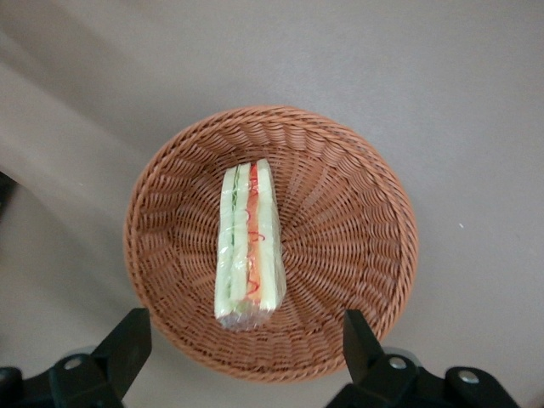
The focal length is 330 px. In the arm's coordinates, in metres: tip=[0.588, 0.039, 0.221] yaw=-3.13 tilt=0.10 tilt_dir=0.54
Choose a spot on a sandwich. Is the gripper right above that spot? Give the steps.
Sandwich: pixel (248, 245)
Spot straight below the gripper: (271, 239)
Error right in the image: about -0.019 m
Error up in the image: about -0.004 m
Image right, in the arm's axes = (cos(yaw), sin(yaw)) = (cos(-3.13), sin(-3.13)) = (-1.000, -0.012)
Image up, in the arm's axes = (-sin(yaw), cos(yaw)) = (0.012, -1.000)
Move = error right * image right + error up * image up = -0.019 * (-1.000, -0.012) + (-0.004) * (0.012, -1.000) = (0.019, 0.004) m
Target = tip + move = (0.588, 0.039) + (0.019, 0.004) = (0.607, 0.043) m
Length of the move = sqrt(0.019^2 + 0.004^2) = 0.019 m
Lined up (within 0.02 m)? 0.019 < 0.02, so yes
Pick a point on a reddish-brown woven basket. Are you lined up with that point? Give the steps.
Reddish-brown woven basket: pixel (341, 213)
Spot straight below the gripper: (271, 239)
Error right in the image: about 0.068 m
Error up in the image: about 0.004 m
Image right, in the arm's axes = (cos(yaw), sin(yaw)) = (cos(-3.13), sin(-3.13)) = (-1.000, -0.012)
Image up, in the arm's axes = (-sin(yaw), cos(yaw)) = (0.012, -1.000)
Move = error right * image right + error up * image up = 0.068 * (-1.000, -0.012) + 0.004 * (0.012, -1.000) = (-0.068, -0.005) m
Target = tip + move = (0.588, 0.039) + (-0.068, -0.005) = (0.520, 0.034) m
Length of the move = sqrt((-0.068)^2 + (-0.005)^2) = 0.068 m
Lined up (within 0.02 m)? 0.068 >= 0.02, so no
